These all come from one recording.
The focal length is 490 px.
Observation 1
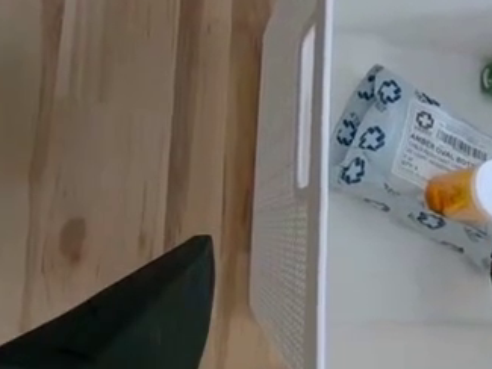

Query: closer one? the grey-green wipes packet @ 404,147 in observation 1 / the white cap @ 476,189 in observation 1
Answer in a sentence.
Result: The white cap is closest.
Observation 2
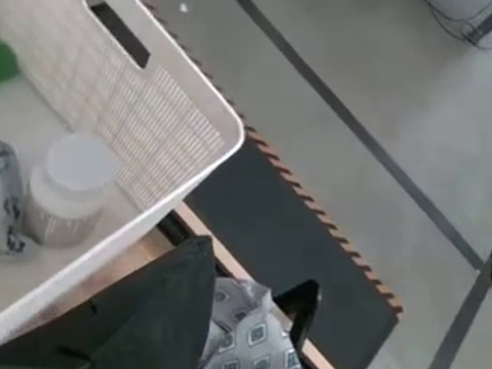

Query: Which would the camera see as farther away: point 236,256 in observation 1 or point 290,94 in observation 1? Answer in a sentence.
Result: The more distant is point 236,256 in observation 1.
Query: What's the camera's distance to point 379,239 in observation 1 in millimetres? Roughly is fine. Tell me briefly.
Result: 427 millimetres.
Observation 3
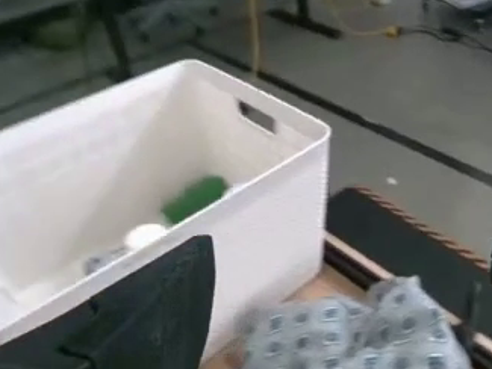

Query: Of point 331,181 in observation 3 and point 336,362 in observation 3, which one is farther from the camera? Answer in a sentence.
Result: Point 331,181 in observation 3 is further away.
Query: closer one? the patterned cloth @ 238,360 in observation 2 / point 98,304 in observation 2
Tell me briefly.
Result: point 98,304 in observation 2
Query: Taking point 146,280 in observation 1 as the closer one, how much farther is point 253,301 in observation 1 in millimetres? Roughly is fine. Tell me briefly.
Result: Looks like 299 millimetres.
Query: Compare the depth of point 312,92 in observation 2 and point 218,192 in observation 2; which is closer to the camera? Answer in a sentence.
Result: That's point 218,192 in observation 2.
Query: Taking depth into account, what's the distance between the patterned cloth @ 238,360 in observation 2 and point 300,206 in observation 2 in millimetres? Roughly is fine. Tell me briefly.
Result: 1281 millimetres
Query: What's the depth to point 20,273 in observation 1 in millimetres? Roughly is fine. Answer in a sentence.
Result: The depth is 376 millimetres.
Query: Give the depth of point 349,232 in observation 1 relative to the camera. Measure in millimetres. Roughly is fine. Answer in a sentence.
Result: It's about 423 millimetres away.
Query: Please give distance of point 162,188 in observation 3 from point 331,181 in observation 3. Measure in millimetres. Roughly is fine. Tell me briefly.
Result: ~1444 millimetres
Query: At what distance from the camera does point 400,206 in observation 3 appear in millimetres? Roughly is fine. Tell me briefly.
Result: 1940 millimetres, roughly.
